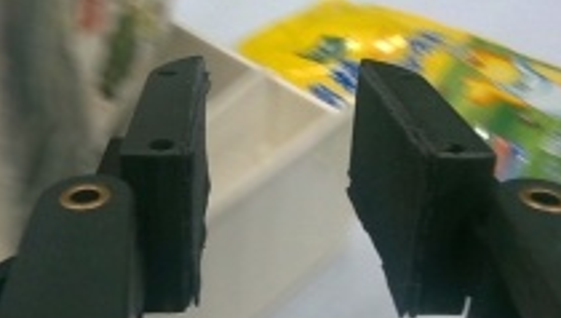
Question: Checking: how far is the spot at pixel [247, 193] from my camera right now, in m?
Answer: 0.155 m

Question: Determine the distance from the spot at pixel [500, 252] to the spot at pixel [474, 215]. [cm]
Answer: 0.9 cm

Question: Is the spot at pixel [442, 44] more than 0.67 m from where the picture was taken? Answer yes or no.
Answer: no

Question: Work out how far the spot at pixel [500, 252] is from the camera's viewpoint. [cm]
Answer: 7.6 cm

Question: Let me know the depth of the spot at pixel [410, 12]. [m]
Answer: 0.397 m

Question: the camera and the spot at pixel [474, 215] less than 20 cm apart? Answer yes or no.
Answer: yes

